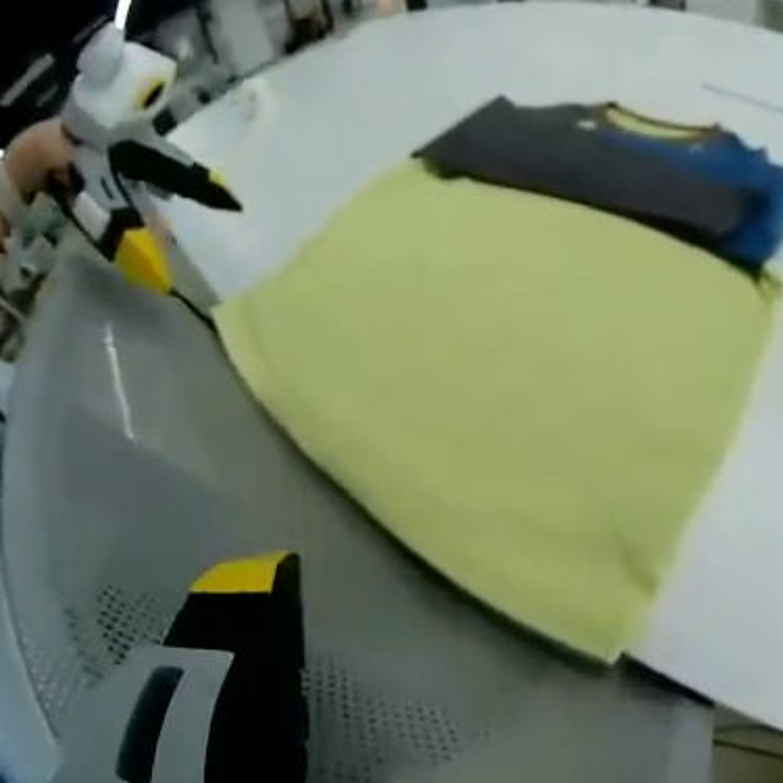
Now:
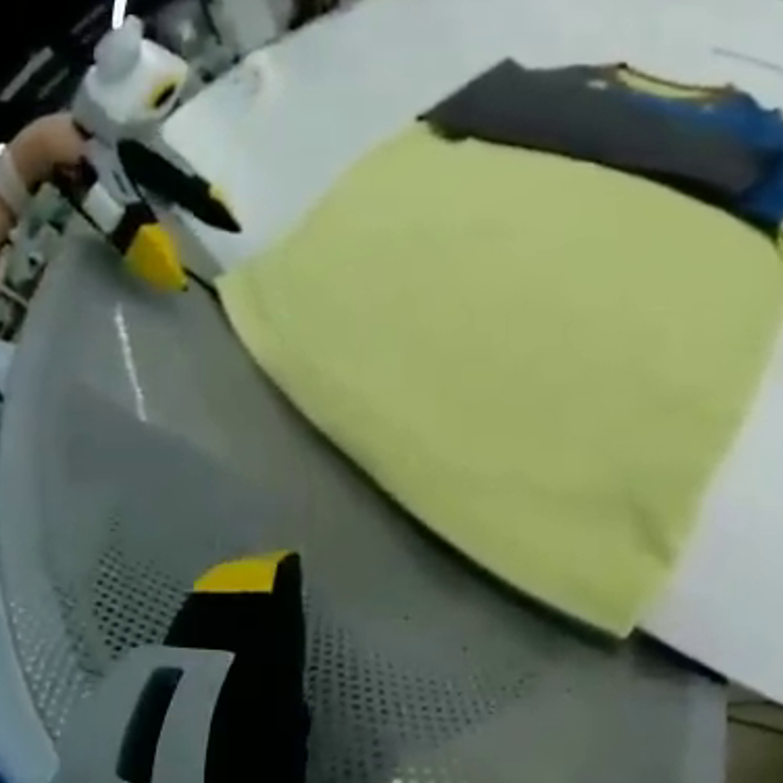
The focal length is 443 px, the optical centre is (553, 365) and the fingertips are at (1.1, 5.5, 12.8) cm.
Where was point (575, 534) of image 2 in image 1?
[563, 565]
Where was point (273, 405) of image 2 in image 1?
[270, 437]
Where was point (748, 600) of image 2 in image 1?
[731, 627]
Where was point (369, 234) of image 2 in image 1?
[365, 270]
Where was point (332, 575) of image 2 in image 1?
[326, 601]
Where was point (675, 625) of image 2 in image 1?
[661, 651]
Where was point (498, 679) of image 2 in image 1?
[490, 703]
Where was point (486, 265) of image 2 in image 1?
[478, 306]
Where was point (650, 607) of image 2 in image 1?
[636, 634]
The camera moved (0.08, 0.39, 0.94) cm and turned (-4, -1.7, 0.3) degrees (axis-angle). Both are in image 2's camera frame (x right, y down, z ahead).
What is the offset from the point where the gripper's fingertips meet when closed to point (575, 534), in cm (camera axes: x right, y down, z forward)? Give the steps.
In image 1: (563, 565)
Lens distortion: small
Without the rotation = (563, 565) rotated by (4, 1.7, -0.3) degrees = (577, 529)
Parallax in y = 529 - 534 = -5 px, too small to triangulate
Estimated depth ~ 17.1 cm
Right of the camera ~ 0.9 cm
Down from the camera ~ 6.9 cm
Offset = (right, down, depth) - fingertips = (0.9, 6.9, 17.1) - (1.1, 5.5, 12.8) = (-0.2, 1.4, 4.3) cm
Between the fingers? no
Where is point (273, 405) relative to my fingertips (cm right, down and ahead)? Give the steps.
In image 1: (270, 437)
Lens distortion: too large to triangulate
Estimated depth ~ 22.8 cm
Right of the camera ~ -16.8 cm
Down from the camera ~ 2.4 cm
Offset = (right, down, depth) - fingertips = (-16.8, 2.4, 22.8) - (1.1, 5.5, 12.8) = (-17.9, -3.1, 10.0) cm
Between the fingers? no
